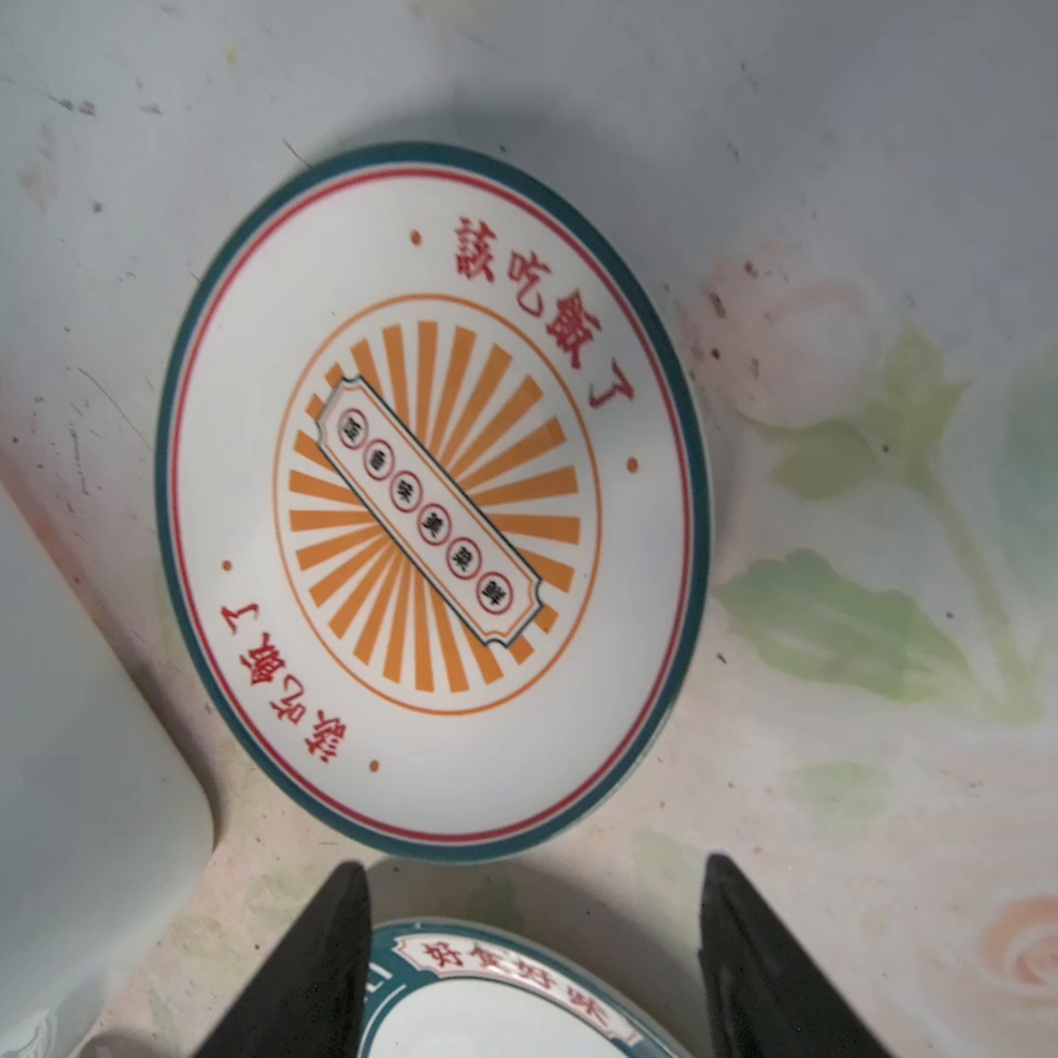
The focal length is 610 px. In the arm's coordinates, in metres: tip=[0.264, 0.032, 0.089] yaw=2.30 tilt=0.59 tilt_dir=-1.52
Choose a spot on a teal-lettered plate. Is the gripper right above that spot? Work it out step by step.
Teal-lettered plate: at (471, 992)
Spot straight below the gripper: (629, 739)
Gap right in the picture ≈ -0.052 m
Gap up in the picture ≈ -0.090 m
Picture right, in the arm's axes = (cos(yaw), sin(yaw)) = (cos(2.30), sin(2.30)) = (-0.666, 0.746)
Picture up, in the arm's axes = (-sin(yaw), cos(yaw)) = (-0.746, -0.666)
Move = gap right × picture right + gap up × picture up = -0.052 × (-0.666, 0.746) + (-0.090) × (-0.746, -0.666) = (0.102, 0.021) m
New position = tip + move = (0.264, 0.032) + (0.102, 0.021) = (0.366, 0.053) m
Distance to move = √(0.102² + 0.021²) = 0.104 m
Lined up (within 0.02 m)? 0.104 ≥ 0.02, so no
